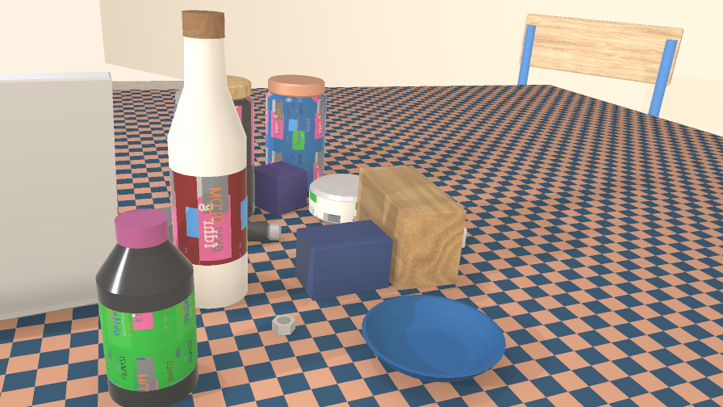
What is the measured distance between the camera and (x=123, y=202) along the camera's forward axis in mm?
682

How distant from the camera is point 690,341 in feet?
1.598

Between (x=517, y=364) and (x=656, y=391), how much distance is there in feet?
0.320

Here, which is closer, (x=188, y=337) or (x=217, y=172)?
(x=188, y=337)

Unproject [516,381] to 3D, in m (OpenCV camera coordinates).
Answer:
(0.111, 0.128, 0.424)

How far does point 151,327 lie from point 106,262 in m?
0.048

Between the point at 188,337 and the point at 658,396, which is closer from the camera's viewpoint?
the point at 188,337

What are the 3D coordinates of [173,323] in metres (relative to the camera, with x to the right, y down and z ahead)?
(-0.115, 0.073, 0.361)

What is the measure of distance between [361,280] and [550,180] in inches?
17.49

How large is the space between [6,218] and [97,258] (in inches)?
2.94

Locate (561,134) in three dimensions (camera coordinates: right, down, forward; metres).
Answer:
(0.378, -0.131, 1.118)

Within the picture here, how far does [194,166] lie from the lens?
1.447ft

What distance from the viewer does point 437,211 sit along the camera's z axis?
51.6 cm

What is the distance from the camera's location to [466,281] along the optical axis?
55.8cm

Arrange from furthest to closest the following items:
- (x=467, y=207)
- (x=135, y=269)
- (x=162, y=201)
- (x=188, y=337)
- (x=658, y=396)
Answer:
(x=467, y=207), (x=162, y=201), (x=658, y=396), (x=188, y=337), (x=135, y=269)

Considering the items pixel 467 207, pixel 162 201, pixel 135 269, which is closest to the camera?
pixel 135 269

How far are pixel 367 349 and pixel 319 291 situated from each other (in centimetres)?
7.9

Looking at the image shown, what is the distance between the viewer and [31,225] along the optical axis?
400 mm

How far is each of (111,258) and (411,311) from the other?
9.24 inches

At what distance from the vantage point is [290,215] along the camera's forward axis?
2.224 ft

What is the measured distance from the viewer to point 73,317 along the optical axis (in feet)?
1.518

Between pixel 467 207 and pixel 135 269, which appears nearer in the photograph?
pixel 135 269

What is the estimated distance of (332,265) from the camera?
50.2 centimetres
